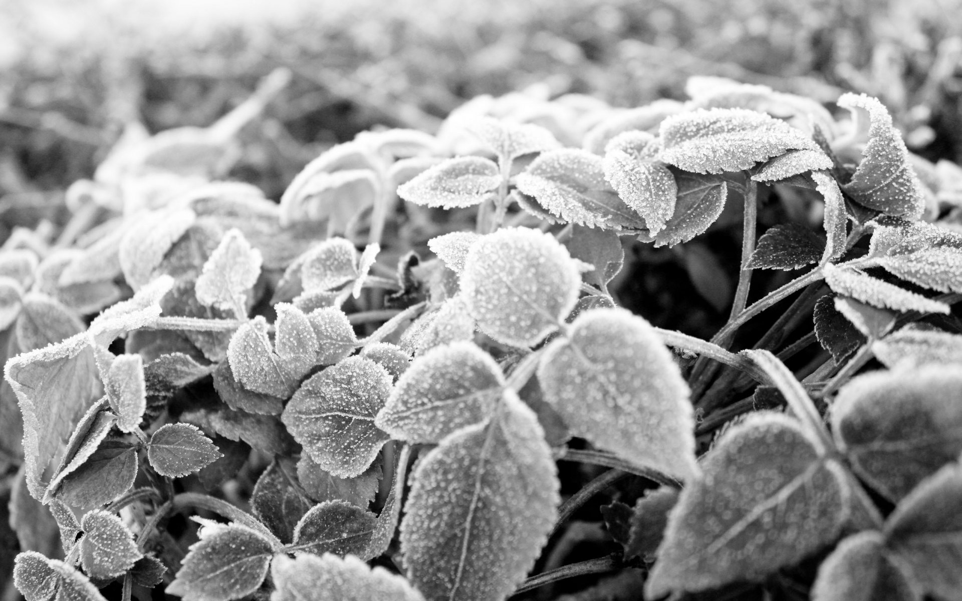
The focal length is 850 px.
What would a ruler say the frosted leaf at x=750, y=510 is, lengthwise? Use a full sentence. Measured along its longest side, the frosted leaf at x=750, y=510 is about 4.5 centimeters.
Do you know how wide the frosted leaf at x=750, y=510 is? Use a full sentence. The frosted leaf at x=750, y=510 is roughly 2.8 centimeters across.
How wide is the plant stem at x=745, y=246 where the fingers would close on it? Use a full sentence. The plant stem at x=745, y=246 is roughly 0.3 centimeters across.
Hey, which is nearer the camera, the plant stem at x=745, y=246 or the frosted leaf at x=750, y=510? Use a full sentence. Comparing the plant stem at x=745, y=246 and the frosted leaf at x=750, y=510, the smaller distance from the camera belongs to the frosted leaf.
